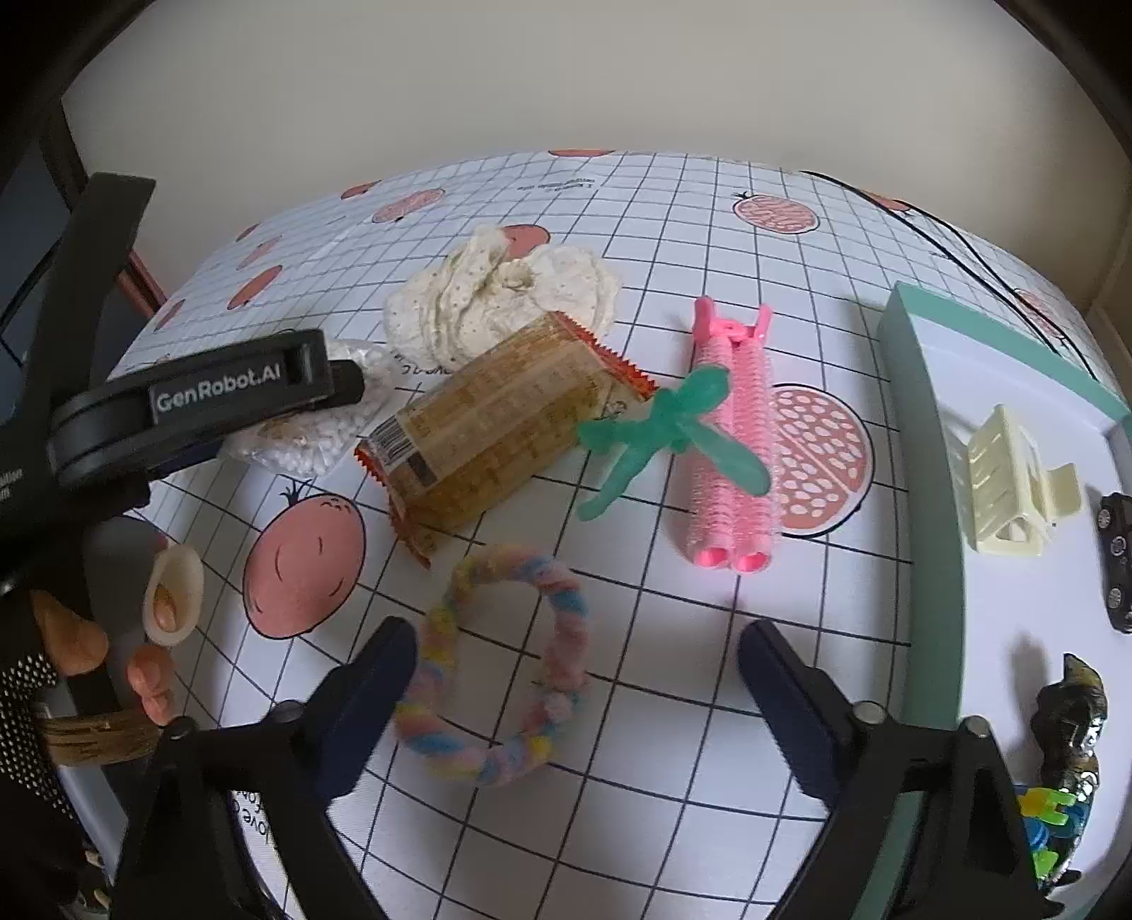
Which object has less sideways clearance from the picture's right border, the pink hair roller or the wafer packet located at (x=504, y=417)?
The pink hair roller
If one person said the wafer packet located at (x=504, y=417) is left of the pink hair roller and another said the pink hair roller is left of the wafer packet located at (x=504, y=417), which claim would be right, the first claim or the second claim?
The first claim
